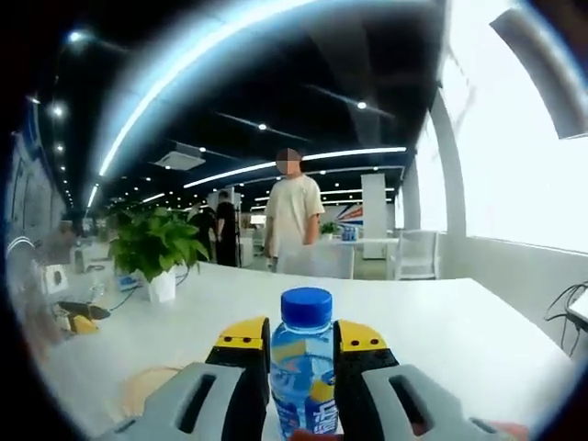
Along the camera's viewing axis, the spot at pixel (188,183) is 480 cm out.
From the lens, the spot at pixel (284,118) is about 288 cm away.
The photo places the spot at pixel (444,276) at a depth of 198 cm.
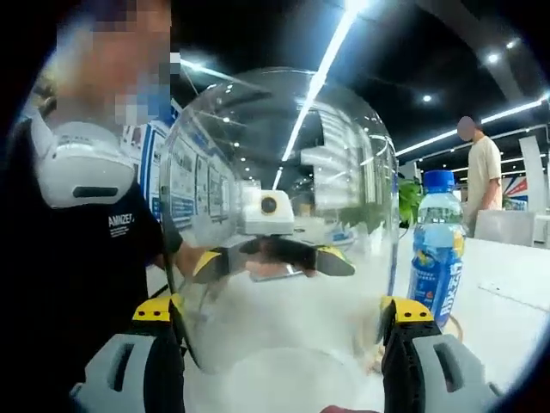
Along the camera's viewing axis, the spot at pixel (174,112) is 196 cm out.
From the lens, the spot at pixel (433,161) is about 374 cm away.
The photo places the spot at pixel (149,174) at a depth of 157 cm.
